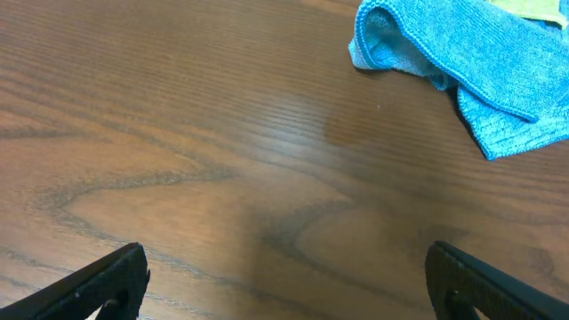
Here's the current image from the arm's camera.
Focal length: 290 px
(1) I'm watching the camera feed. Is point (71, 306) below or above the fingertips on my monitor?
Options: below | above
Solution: below
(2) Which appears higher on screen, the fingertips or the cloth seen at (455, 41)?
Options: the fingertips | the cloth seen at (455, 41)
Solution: the cloth seen at (455, 41)
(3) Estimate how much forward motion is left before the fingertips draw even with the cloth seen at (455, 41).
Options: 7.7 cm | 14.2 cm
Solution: 14.2 cm
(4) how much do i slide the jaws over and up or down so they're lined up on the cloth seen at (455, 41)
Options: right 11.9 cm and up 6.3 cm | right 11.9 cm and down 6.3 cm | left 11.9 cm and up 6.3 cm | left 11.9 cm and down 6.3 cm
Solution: right 11.9 cm and up 6.3 cm
